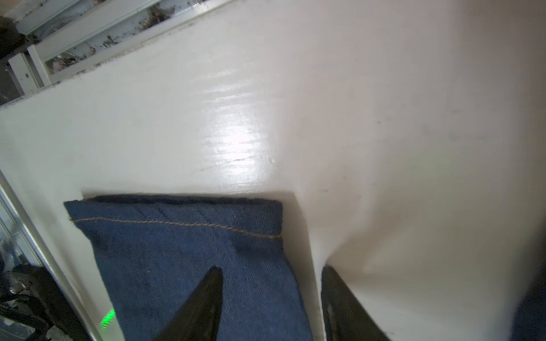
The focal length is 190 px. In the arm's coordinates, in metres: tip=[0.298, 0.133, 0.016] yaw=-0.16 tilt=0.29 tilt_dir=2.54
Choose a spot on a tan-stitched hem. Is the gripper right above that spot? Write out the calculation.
Tan-stitched hem: at (97, 218)
Spot straight below the gripper: (273, 271)
Error right in the picture ~ -0.122 m
Error up in the picture ~ 0.009 m
Picture right, in the arm's axes = (cos(yaw), sin(yaw)) = (cos(-0.16), sin(-0.16)) = (0.987, -0.159)
Picture up, in the arm's axes = (-sin(yaw), cos(yaw)) = (0.159, 0.987)
Move = error right * picture right + error up * picture up = -0.122 * (0.987, -0.159) + 0.009 * (0.159, 0.987) = (-0.119, 0.028) m
New position = tip + move = (0.298, 0.133) + (-0.119, 0.028) = (0.179, 0.161) m
Distance to move = sqrt((-0.119)**2 + 0.028**2) = 0.122 m
Lined up (within 0.02 m)? 0.122 >= 0.02, so no
